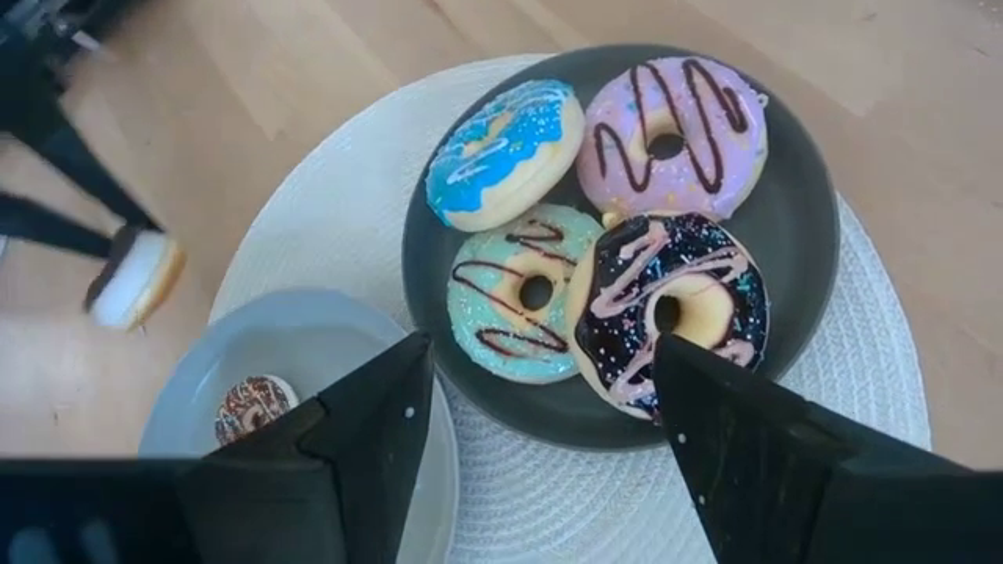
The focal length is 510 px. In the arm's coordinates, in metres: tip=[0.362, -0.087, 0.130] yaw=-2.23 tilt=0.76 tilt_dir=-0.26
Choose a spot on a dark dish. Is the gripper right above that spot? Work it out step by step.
Dark dish: at (800, 235)
Where the gripper would land: (613, 408)
Error right in the picture ≈ 0.078 m
Error up in the picture ≈ 0.072 m
Picture right, in the arm's axes = (cos(yaw), sin(yaw)) = (cos(-2.23), sin(-2.23)) = (-0.612, -0.790)
Picture up, in the arm's axes = (-sin(yaw), cos(yaw)) = (0.790, -0.612)
Move = error right × picture right + error up × picture up = 0.078 × (-0.612, -0.790) + 0.072 × (0.790, -0.612) = (0.009, -0.106) m
Goal = tip + move = (0.362, -0.087) + (0.009, -0.106) = (0.371, -0.193) m
Length of the move = √(0.009² + (-0.106)²) = 0.106 m
Lined up (within 0.02 m)? 0.106 ≥ 0.02, so no
